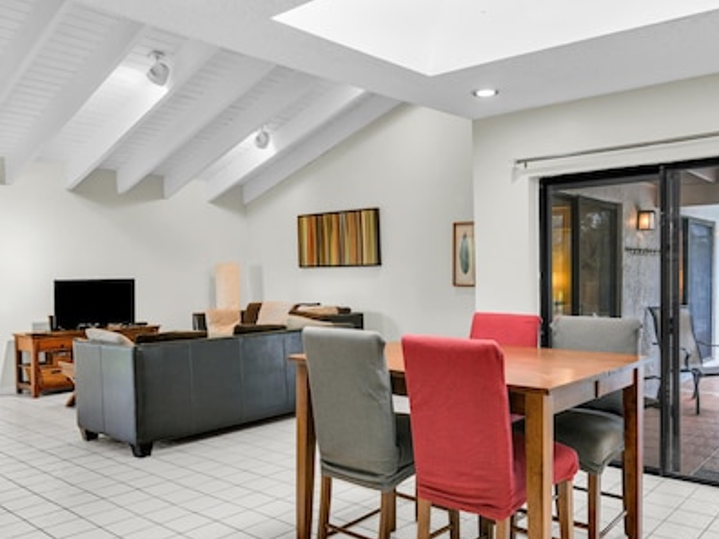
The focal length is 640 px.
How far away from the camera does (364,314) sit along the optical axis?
790 cm

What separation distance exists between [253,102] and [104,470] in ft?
13.5

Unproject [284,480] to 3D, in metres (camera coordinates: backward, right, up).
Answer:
(-4.13, -0.47, -1.34)

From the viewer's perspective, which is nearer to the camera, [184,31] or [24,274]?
[184,31]

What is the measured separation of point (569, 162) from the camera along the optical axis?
4.22 meters

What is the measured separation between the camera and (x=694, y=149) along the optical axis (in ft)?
11.9

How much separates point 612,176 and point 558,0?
1366 millimetres

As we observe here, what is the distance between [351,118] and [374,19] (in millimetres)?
4615

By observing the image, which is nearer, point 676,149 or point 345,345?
point 345,345

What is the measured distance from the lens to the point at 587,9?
3.09 meters

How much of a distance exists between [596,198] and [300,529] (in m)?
2.84

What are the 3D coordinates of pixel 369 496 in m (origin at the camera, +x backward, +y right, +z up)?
(-3.82, 0.07, -1.35)

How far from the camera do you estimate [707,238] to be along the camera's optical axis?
3894 mm

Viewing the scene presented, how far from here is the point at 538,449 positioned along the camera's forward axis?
2.23m

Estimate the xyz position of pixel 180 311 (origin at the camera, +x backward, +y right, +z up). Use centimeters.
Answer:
(-881, -232, -56)

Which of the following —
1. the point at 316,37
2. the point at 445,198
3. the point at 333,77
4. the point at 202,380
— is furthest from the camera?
the point at 445,198

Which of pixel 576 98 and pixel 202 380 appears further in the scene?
pixel 202 380

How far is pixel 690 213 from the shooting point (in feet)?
12.6

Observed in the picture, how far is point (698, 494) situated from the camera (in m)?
3.51

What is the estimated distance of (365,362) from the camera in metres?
2.53

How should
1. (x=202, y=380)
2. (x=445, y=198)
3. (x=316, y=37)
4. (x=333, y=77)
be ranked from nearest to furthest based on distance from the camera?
(x=316, y=37)
(x=333, y=77)
(x=202, y=380)
(x=445, y=198)

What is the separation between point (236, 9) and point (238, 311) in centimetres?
611

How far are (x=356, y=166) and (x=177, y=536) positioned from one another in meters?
5.40
